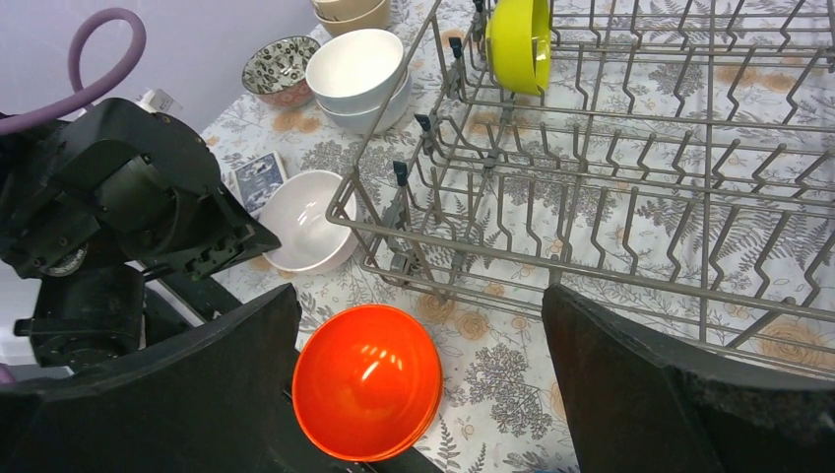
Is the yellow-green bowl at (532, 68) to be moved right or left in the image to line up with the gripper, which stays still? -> left
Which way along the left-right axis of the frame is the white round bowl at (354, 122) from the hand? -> left
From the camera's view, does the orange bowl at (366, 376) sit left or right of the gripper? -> left
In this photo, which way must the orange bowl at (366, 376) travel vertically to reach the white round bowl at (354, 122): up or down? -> up
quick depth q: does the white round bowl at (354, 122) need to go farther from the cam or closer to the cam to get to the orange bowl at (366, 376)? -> closer
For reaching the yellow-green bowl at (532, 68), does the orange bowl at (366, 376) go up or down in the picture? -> up
